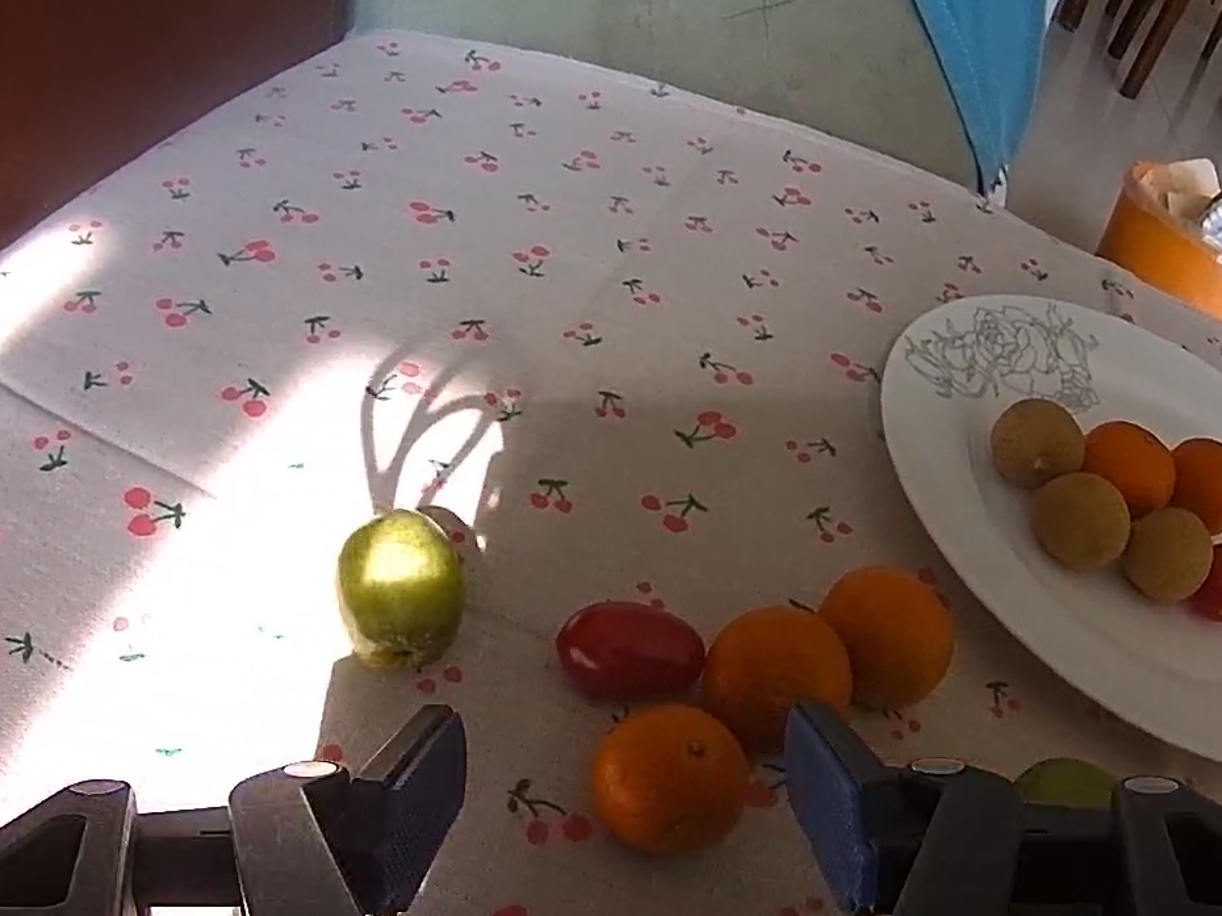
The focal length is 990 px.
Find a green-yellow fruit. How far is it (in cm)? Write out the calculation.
Location: (396, 573)
Opposite edges: (397, 510), (402, 665)
Size in the image = sqrt((402 - 397)^2 + (665 - 510)^2) = 155 px
True size ≈ 3.3 cm
Depth = focal length * true size / size in the image = 990 * 3.3 / 155 = 21.1 cm
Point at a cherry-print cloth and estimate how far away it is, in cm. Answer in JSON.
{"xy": [601, 317], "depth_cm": 30.6}
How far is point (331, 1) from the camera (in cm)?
41.1
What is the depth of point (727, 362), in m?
0.307
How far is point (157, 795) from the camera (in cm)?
17.1
